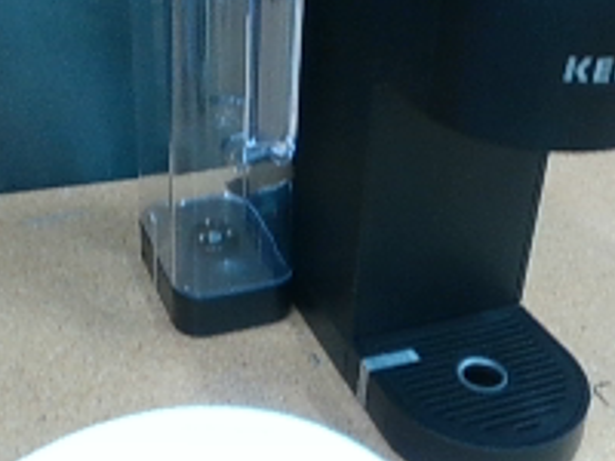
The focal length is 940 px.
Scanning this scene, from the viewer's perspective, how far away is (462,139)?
19.50 inches

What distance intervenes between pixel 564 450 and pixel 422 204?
14.7 centimetres

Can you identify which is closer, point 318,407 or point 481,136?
point 481,136

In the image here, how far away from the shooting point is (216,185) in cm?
54.7

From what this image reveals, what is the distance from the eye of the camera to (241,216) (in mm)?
564

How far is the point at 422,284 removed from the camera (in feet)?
1.77

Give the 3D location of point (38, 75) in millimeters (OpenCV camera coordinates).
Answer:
(-193, -112, 686)

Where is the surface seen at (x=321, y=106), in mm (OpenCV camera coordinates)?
(8, -69, 517)

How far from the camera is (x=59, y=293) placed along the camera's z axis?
619 mm

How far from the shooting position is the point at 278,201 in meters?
0.57

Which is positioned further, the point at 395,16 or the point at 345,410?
the point at 345,410

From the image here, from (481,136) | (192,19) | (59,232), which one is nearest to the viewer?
(481,136)

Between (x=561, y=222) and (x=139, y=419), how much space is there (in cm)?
62.8

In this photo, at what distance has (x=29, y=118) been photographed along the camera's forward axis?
0.70m

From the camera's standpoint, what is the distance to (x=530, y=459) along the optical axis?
48.0 cm

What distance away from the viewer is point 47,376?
0.55 m

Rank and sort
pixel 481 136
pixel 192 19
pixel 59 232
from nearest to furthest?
pixel 481 136 → pixel 192 19 → pixel 59 232

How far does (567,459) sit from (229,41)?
281 mm

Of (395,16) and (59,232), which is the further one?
(59,232)

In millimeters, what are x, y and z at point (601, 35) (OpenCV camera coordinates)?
(115, -77, 362)

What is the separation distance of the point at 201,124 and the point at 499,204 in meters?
0.17

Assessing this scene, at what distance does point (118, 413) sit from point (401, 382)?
15.4 cm

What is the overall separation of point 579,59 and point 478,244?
7.45 inches
